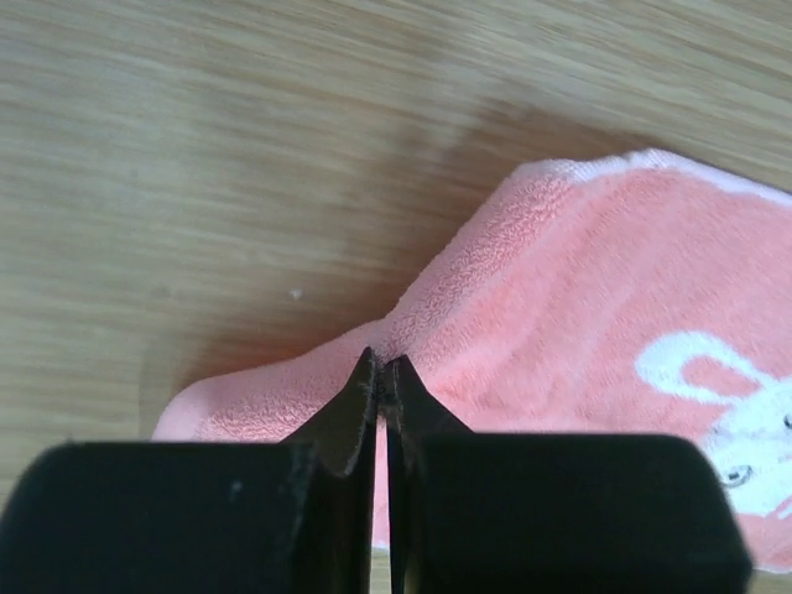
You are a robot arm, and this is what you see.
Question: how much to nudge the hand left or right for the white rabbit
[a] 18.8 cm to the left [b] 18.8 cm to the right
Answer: b

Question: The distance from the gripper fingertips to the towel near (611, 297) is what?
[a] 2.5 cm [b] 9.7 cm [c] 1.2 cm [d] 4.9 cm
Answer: b

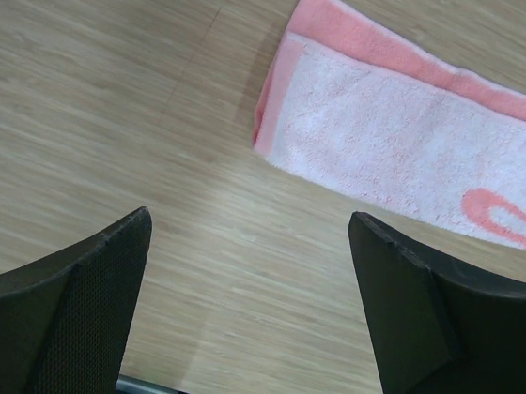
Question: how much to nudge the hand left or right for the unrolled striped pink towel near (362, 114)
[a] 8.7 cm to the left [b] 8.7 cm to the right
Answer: b

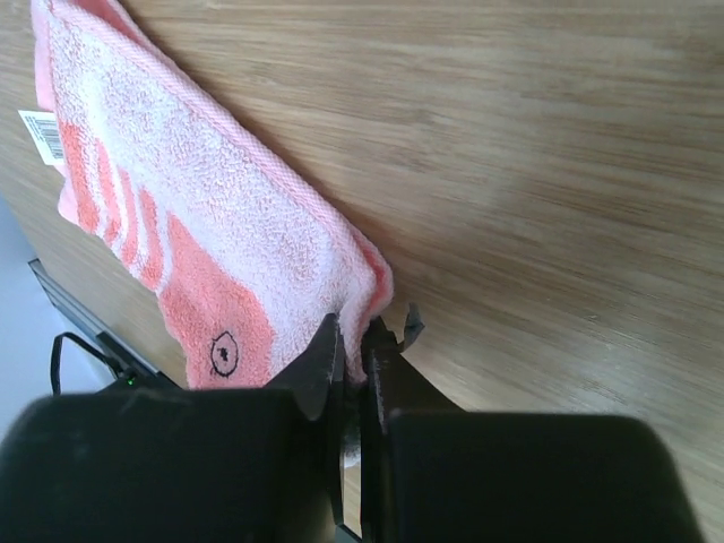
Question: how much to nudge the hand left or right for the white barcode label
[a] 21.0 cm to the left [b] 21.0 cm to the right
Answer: a

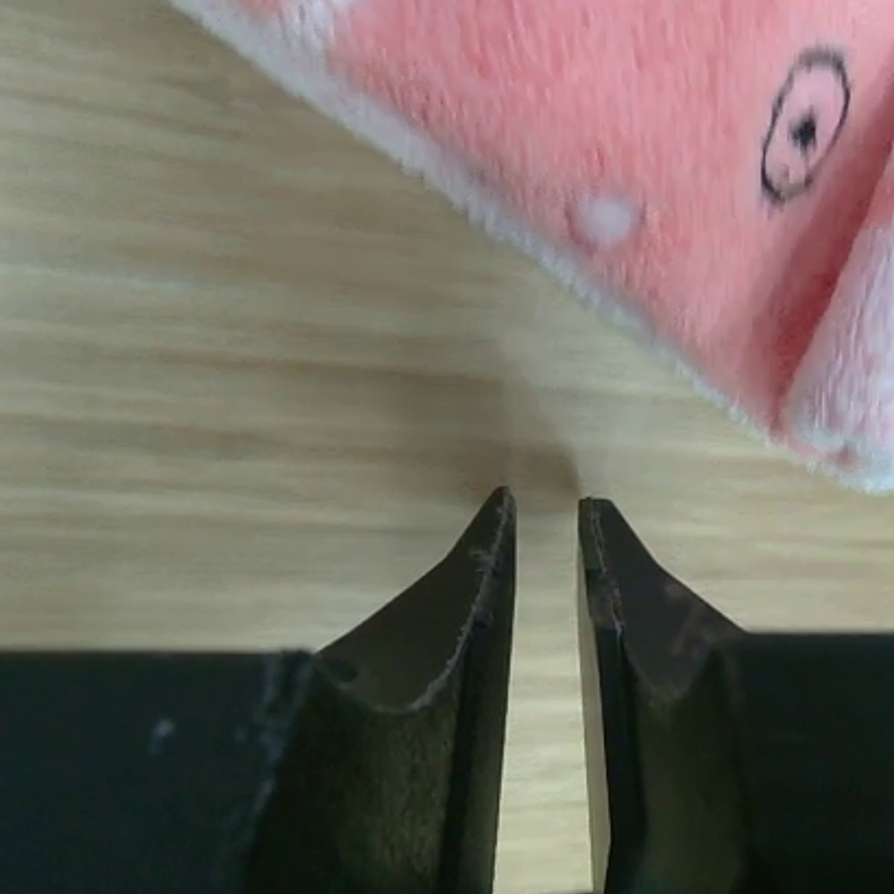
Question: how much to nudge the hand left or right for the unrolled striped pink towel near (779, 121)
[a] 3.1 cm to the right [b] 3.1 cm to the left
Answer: a

